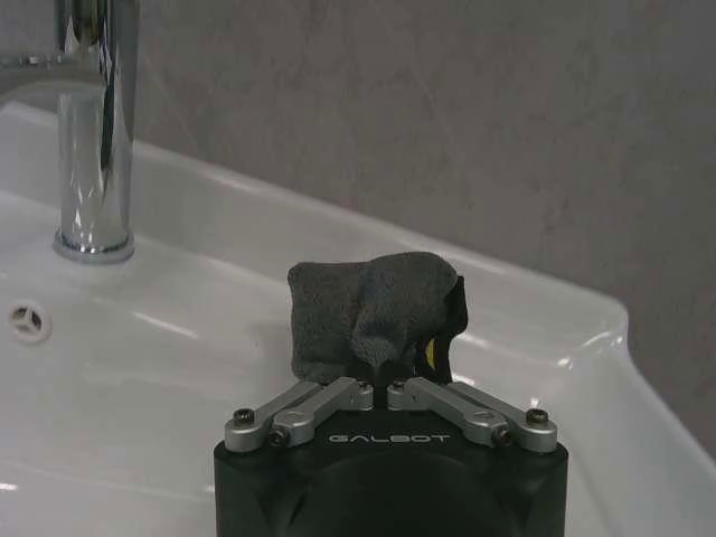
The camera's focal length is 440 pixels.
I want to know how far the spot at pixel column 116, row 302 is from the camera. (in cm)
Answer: About 27.4 centimetres.
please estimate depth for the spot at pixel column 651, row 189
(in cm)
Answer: About 32.5 centimetres.
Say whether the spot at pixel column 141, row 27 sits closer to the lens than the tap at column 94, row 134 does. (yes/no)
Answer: No.
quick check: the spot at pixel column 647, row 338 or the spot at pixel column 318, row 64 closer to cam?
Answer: The spot at pixel column 318, row 64.
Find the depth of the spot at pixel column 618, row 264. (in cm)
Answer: About 35.1 centimetres.
